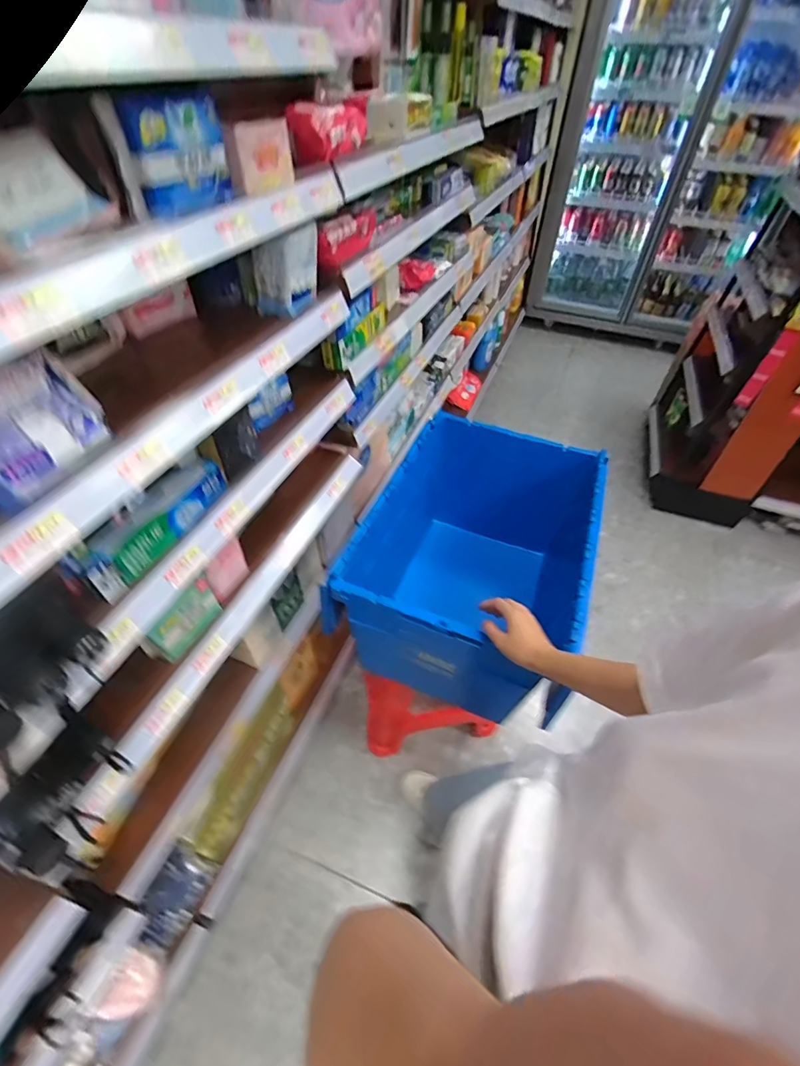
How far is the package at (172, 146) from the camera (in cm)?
48.7
